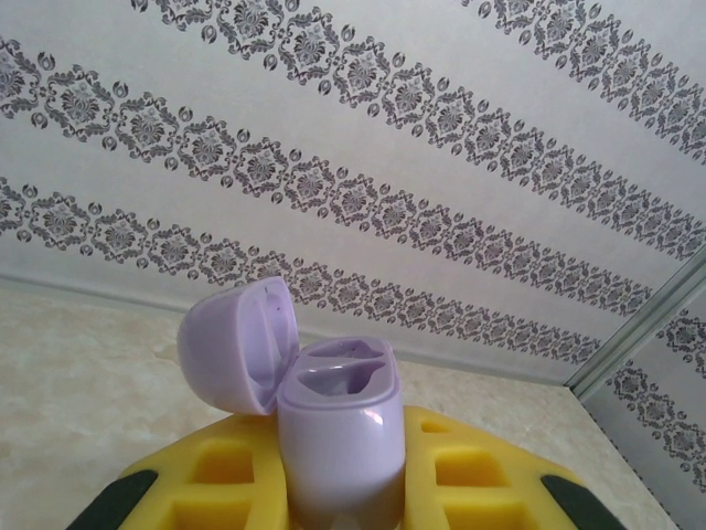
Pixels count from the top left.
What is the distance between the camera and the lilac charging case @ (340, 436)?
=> 61 millimeters
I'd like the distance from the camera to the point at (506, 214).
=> 604 millimeters
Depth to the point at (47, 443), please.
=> 353 millimeters
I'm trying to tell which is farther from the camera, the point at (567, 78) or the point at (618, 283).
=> the point at (618, 283)
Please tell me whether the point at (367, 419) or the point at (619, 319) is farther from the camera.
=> the point at (619, 319)
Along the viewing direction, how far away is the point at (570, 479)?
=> 60 millimeters
